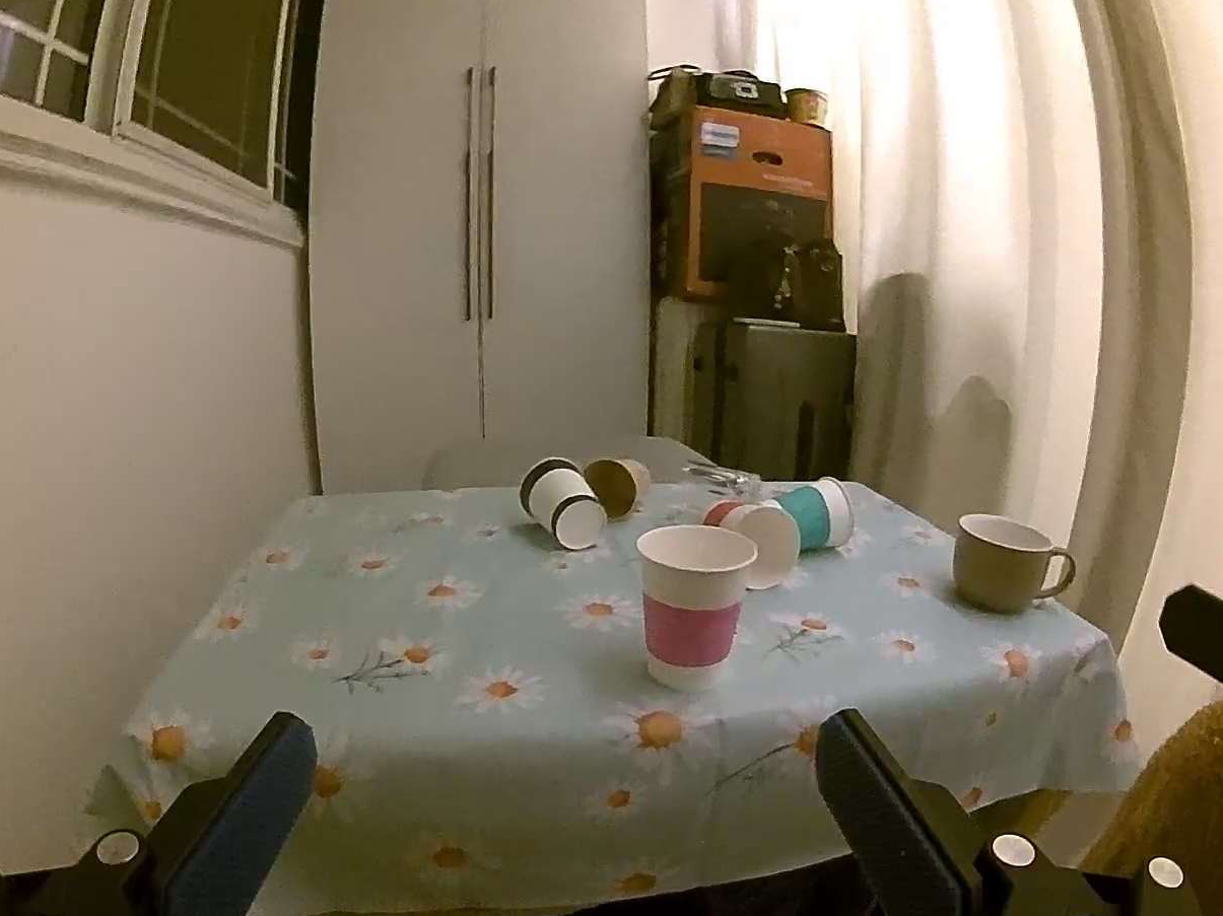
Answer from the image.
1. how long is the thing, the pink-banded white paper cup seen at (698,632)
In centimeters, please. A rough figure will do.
11 centimeters
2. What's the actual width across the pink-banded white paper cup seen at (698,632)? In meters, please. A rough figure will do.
0.06 meters
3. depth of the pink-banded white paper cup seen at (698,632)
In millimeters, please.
370 millimeters
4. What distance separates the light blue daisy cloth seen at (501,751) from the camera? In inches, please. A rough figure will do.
14 inches
